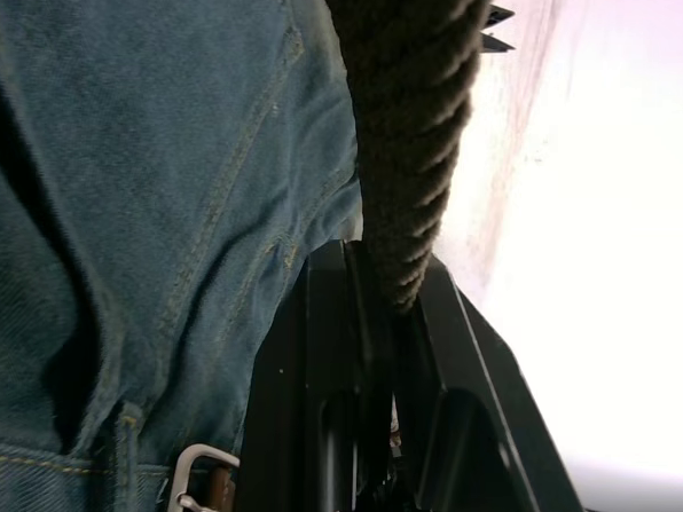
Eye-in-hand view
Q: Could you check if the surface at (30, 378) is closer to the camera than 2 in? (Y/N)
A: N
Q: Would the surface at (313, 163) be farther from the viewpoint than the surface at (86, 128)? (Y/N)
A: Y
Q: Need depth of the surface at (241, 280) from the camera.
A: roughly 7.7 in
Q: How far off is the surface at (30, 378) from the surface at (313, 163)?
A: roughly 7.5 in
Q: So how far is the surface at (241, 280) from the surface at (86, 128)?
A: roughly 4.0 in
